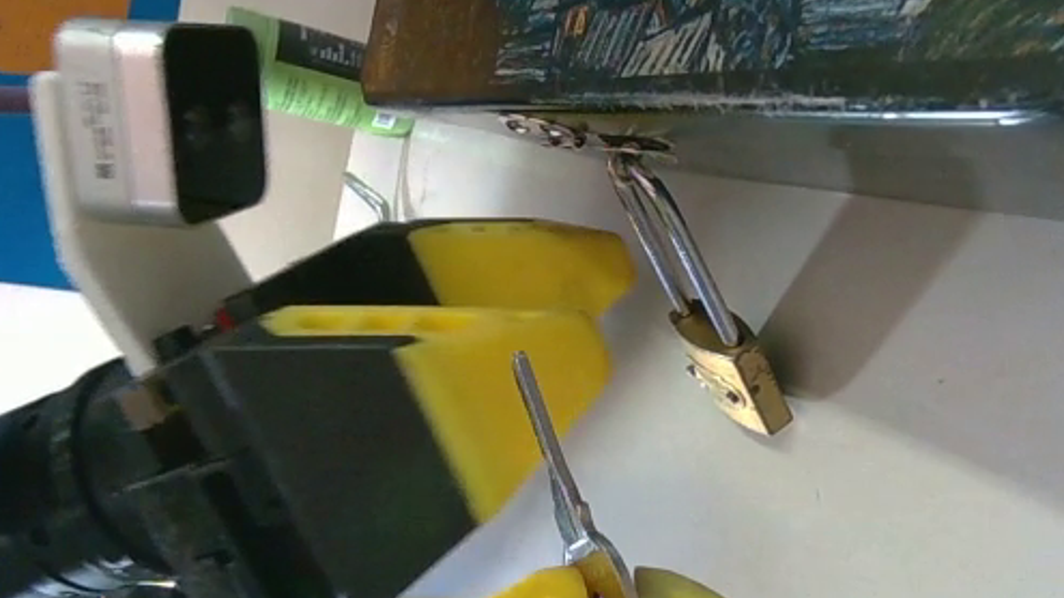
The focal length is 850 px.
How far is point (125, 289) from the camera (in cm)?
18.7
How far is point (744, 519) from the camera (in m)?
0.213
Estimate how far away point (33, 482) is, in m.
0.204
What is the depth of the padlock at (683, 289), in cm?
19.8
